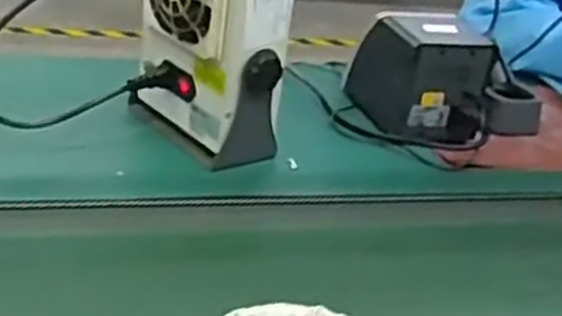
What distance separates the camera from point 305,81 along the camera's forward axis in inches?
45.51

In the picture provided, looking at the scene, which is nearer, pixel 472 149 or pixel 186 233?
pixel 186 233

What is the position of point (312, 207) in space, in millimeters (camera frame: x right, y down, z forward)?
(28, 45, 835)

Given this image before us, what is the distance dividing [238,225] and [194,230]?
0.134 feet

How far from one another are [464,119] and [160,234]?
0.43 m

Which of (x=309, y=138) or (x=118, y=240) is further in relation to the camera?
(x=309, y=138)

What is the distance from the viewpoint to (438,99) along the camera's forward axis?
101.8 cm

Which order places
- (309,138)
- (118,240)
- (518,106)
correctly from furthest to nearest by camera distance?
(518,106)
(309,138)
(118,240)

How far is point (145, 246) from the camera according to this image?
760 mm

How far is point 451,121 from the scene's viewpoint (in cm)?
105.4

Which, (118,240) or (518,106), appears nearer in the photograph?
(118,240)

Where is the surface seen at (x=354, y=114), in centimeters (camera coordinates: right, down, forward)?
(8.7, -5.3, 108.0)

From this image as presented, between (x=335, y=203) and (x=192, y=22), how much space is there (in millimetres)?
223

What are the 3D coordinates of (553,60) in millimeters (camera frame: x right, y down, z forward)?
(378, -138, 1287)

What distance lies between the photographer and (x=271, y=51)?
0.87 m

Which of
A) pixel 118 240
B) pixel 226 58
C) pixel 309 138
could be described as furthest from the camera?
pixel 309 138

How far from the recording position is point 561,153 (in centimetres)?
110.1

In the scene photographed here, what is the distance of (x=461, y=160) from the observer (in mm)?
1001

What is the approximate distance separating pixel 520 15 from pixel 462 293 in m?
0.68

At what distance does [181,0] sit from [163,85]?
0.11m

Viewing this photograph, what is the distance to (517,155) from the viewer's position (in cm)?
106.8

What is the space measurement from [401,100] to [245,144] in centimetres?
21.7

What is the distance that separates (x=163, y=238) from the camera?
0.77 m
